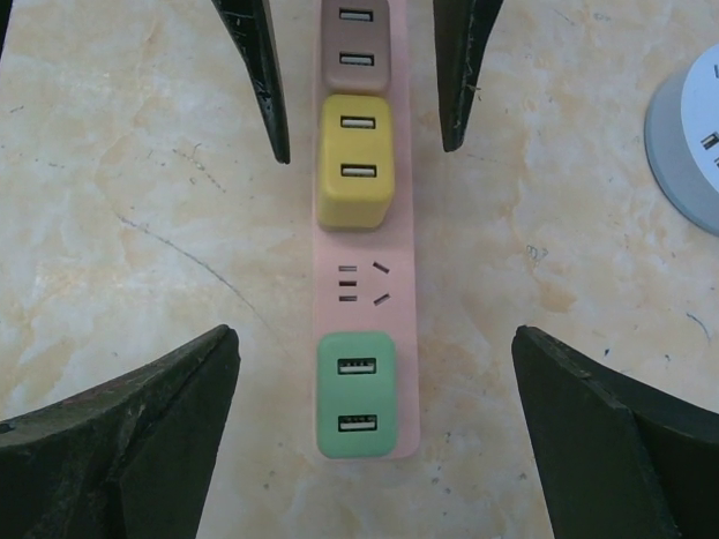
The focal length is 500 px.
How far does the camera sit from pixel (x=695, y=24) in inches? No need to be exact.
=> 12
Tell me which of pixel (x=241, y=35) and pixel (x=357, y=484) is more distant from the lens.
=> pixel (x=357, y=484)
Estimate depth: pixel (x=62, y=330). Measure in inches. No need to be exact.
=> 9
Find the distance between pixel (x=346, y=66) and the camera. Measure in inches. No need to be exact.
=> 7
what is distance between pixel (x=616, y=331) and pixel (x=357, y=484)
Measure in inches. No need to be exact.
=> 6
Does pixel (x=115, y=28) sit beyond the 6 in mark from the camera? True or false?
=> true
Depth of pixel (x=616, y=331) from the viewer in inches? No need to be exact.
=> 10
